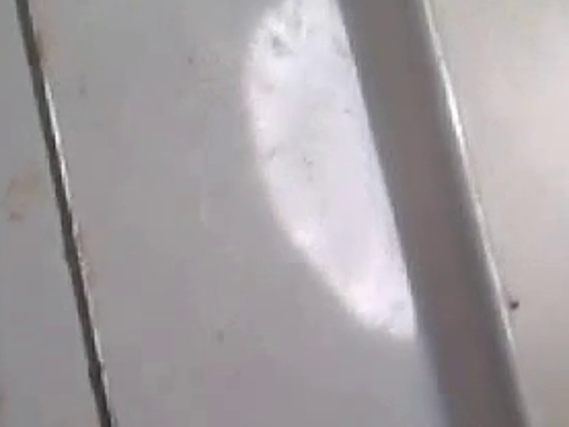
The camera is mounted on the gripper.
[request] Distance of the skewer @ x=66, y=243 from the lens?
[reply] 178 millimeters
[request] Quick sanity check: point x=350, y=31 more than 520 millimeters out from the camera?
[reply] nope
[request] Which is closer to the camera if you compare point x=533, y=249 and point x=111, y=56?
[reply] point x=111, y=56
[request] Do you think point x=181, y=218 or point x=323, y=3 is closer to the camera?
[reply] point x=181, y=218
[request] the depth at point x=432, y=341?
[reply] 233 millimeters
